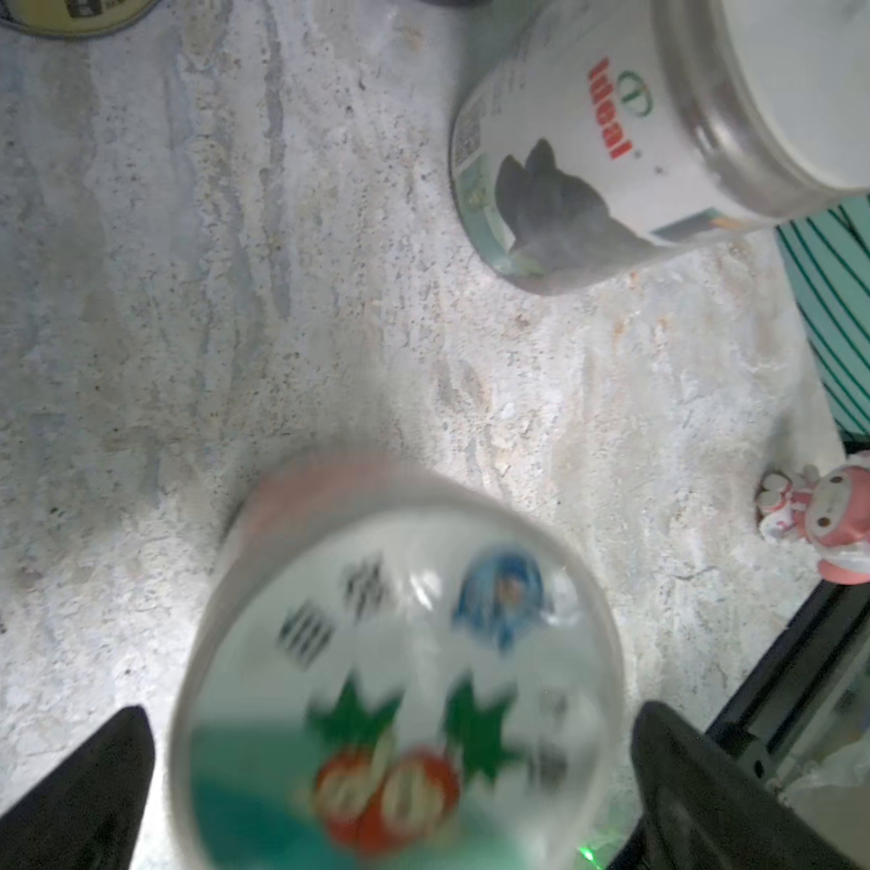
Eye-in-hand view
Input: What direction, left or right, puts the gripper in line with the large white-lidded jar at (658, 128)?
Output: Right.
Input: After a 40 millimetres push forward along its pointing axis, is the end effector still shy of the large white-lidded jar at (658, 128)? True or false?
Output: True.
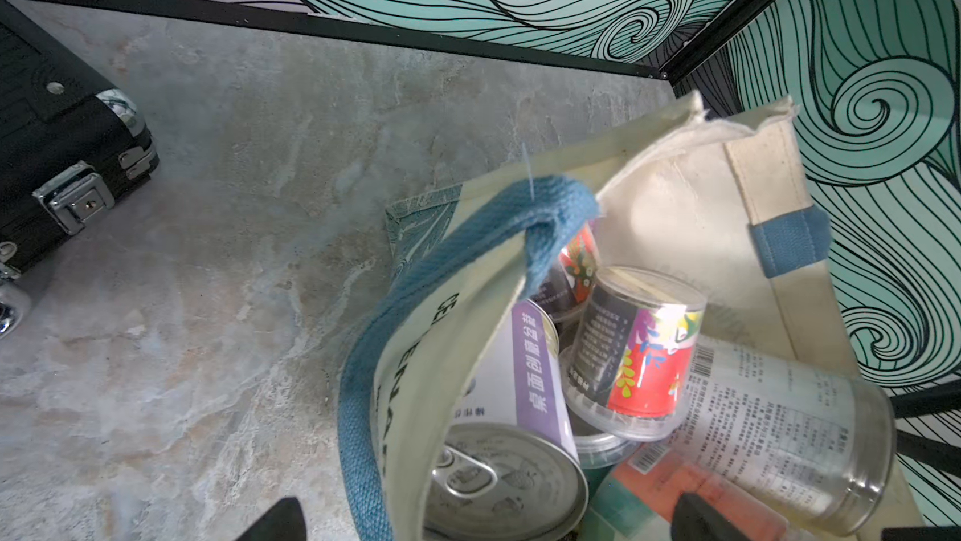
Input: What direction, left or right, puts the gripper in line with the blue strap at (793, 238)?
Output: Right.
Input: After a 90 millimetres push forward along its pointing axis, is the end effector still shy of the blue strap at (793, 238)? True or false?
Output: True.
